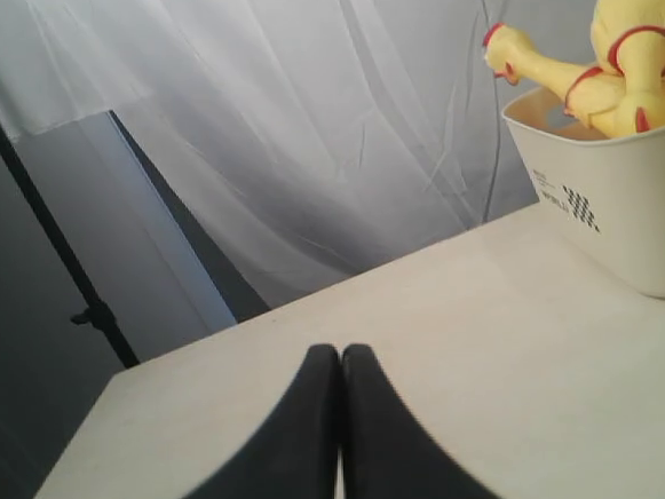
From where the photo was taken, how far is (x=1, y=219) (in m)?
0.940

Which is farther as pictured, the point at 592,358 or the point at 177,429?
the point at 177,429

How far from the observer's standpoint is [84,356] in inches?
41.58

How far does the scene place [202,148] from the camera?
880 millimetres

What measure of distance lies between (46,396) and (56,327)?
0.546 ft

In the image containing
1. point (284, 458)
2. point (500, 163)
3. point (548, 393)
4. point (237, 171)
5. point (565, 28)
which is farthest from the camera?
point (237, 171)

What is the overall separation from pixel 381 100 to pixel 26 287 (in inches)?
27.48

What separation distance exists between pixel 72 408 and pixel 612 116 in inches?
41.80

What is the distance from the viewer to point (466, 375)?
46.2cm

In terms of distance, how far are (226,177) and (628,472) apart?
2.333 feet

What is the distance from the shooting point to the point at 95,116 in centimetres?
88.0

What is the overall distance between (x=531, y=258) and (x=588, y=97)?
16.4 centimetres

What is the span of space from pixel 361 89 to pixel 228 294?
1.655 ft

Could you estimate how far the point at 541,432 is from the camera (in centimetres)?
38.0

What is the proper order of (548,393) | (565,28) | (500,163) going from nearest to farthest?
(548,393)
(565,28)
(500,163)

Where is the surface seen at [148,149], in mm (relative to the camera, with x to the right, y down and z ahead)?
(-292, -159, 896)

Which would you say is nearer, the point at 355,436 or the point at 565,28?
the point at 355,436

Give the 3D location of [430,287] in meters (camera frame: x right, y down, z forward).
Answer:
(0.107, 0.042, 0.614)

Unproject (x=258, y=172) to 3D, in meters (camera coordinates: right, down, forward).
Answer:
(-0.117, -0.121, 0.881)

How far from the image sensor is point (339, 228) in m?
0.909

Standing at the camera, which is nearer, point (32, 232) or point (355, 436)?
point (355, 436)

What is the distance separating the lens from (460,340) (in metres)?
0.507

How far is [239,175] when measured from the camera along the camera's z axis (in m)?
0.893
